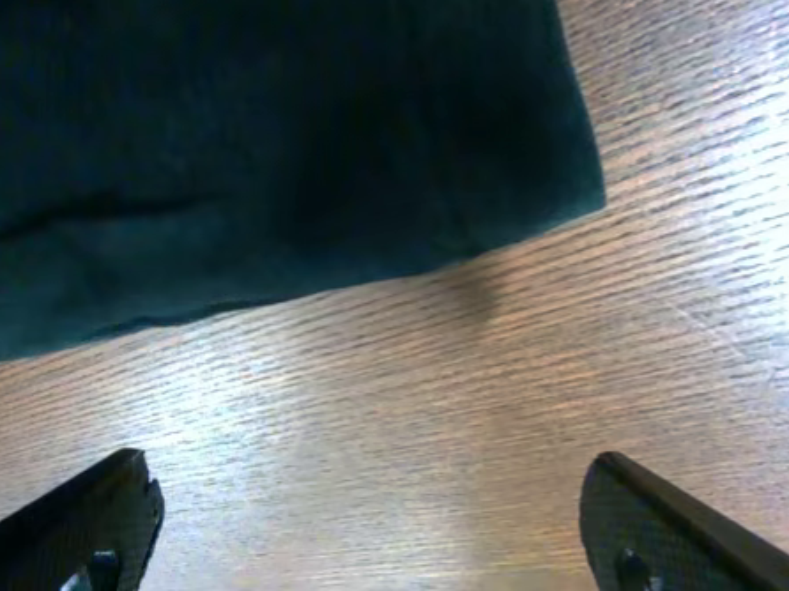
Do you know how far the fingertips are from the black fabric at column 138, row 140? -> 3.0 inches
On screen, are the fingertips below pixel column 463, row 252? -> yes
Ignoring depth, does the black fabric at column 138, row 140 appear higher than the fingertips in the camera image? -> yes
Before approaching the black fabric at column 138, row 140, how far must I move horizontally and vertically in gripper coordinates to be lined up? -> left by 1.7 inches / up by 1.9 inches
